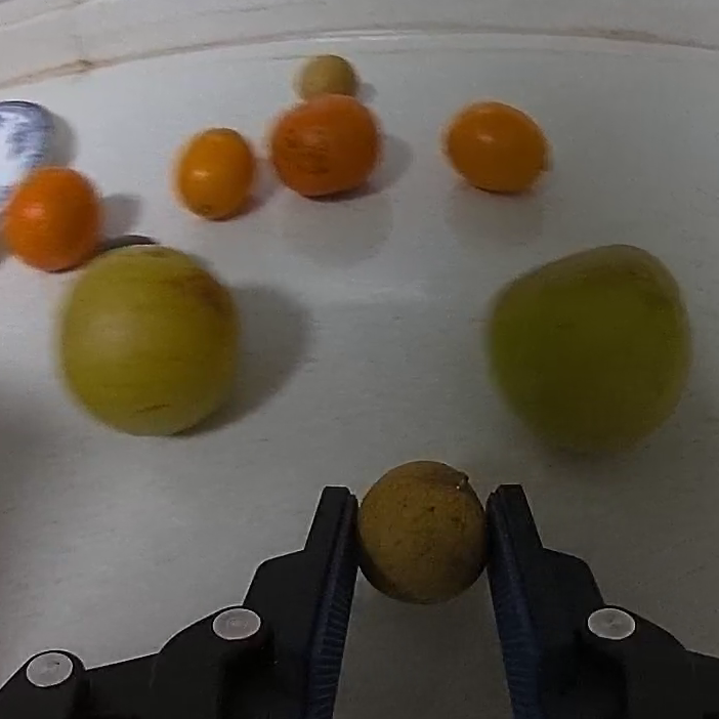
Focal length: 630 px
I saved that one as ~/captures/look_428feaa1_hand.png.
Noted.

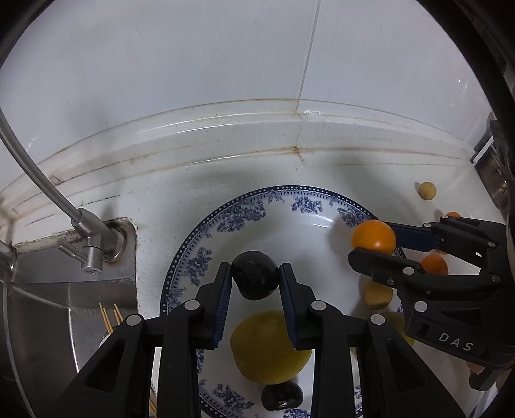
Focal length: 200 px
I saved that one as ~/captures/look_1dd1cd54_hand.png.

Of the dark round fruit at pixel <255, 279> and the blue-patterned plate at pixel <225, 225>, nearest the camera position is the dark round fruit.
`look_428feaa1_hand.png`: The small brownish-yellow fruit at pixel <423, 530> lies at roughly 102mm from the camera.
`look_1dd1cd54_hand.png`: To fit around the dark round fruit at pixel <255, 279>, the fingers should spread 26mm.
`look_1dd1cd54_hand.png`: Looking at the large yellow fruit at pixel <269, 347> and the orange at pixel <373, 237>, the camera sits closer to the large yellow fruit.
